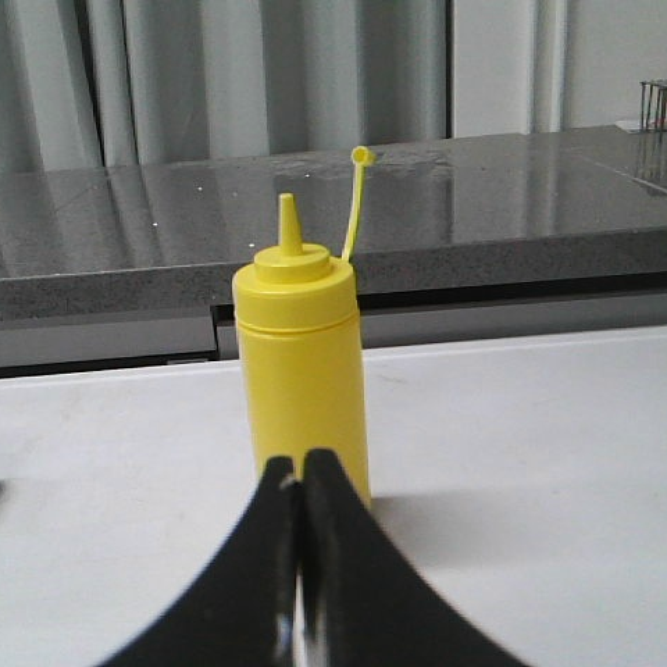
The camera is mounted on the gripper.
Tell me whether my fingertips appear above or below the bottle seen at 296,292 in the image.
below
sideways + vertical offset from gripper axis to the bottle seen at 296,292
0.6 cm left; 2.8 cm down
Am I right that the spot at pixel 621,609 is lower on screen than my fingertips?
yes
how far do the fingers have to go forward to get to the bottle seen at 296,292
19.8 cm
